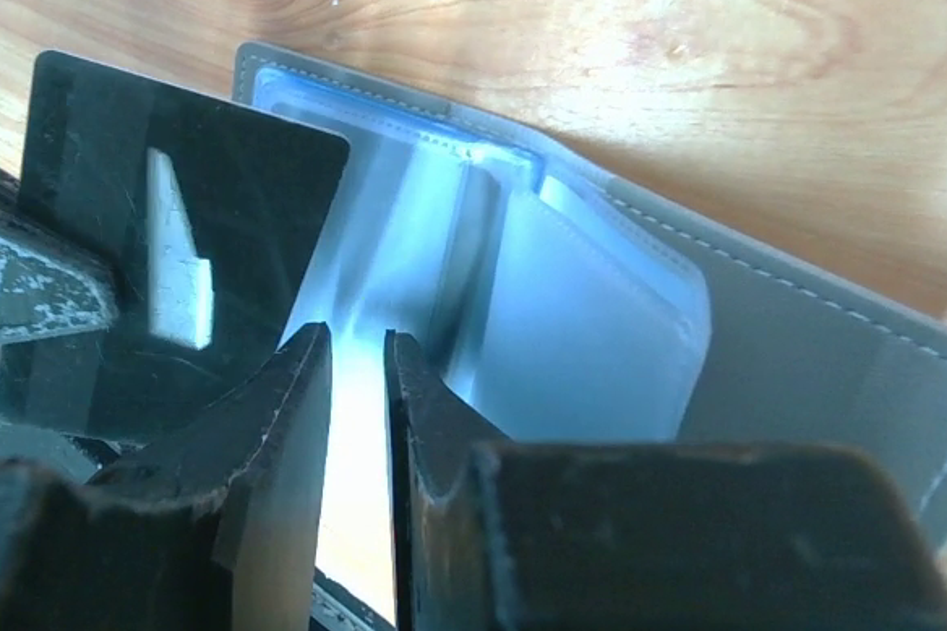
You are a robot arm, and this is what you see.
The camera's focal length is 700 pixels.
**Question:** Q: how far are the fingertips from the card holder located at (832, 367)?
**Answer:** That's about 8.7 cm.

